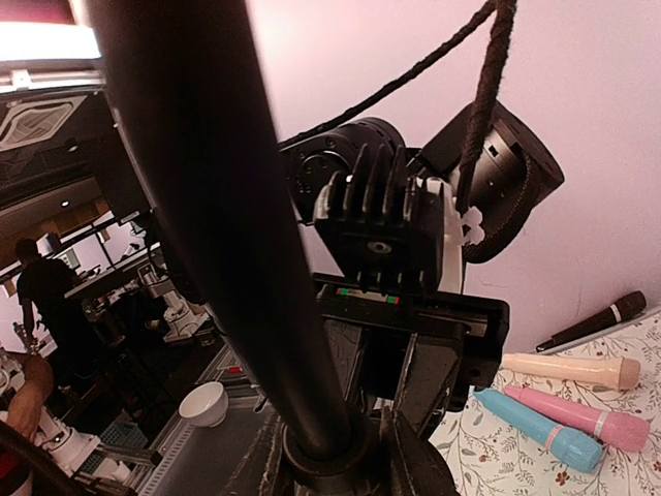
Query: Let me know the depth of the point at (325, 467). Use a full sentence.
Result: Looking through the camera, the point at (325, 467) is about 0.069 m away.
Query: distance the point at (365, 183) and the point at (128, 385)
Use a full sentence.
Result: The distance separating the point at (365, 183) and the point at (128, 385) is roughly 3.182 m.
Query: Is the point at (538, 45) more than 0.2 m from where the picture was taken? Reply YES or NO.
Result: YES
